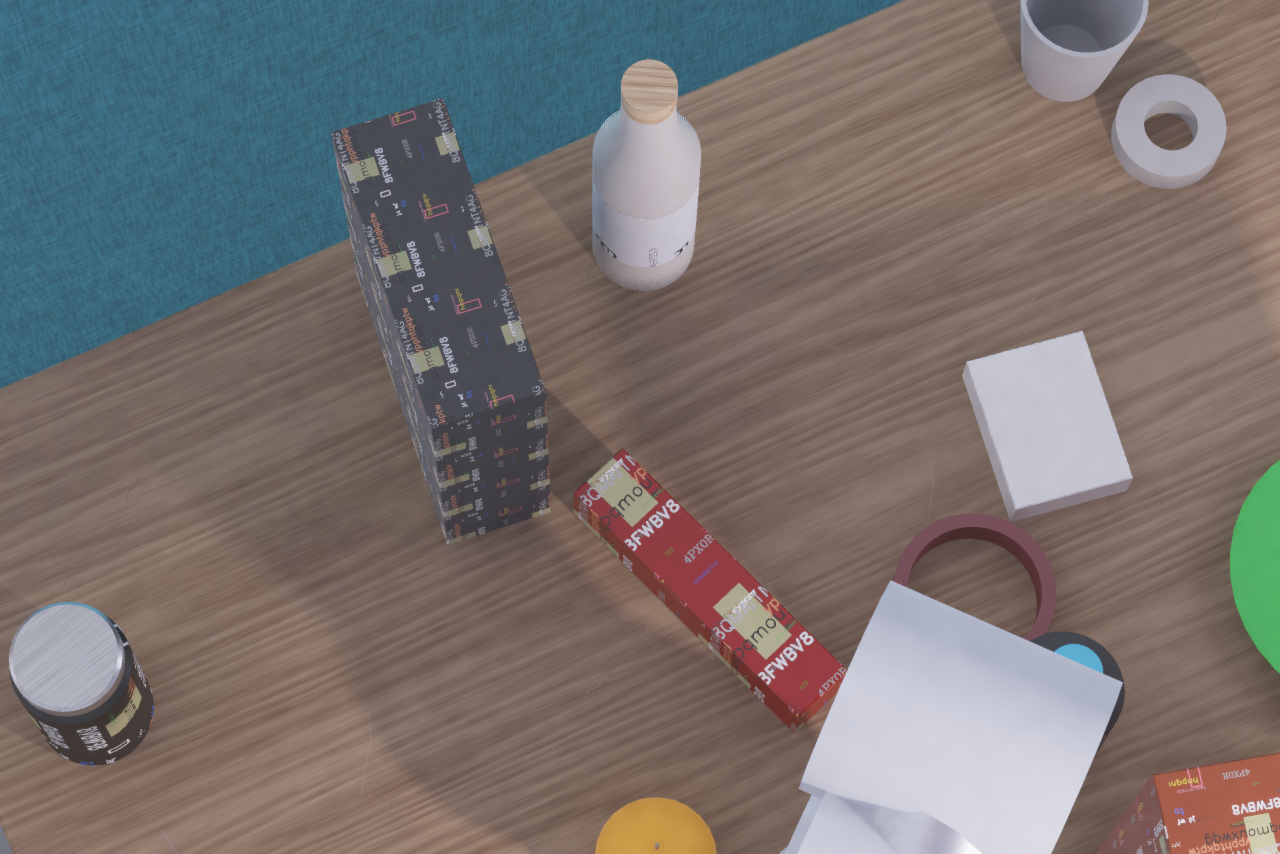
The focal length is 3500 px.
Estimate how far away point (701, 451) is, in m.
2.021
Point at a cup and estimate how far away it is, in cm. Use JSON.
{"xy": [1075, 43], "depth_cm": 210.0}
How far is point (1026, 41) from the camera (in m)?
2.039
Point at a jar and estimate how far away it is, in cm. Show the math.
Pixel: (81, 683)
Edges: (31, 716), (131, 650)
Apparent size = sqrt((131 - 31)**2 + (716 - 650)**2) = 120 px
Actual size ~ 6.3 cm
Depth = focal length * actual size / apparent size = 3500 * 6.3 / 120 = 183.8 cm
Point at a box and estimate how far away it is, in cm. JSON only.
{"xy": [445, 320], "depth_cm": 181.3}
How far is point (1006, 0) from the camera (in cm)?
211.2
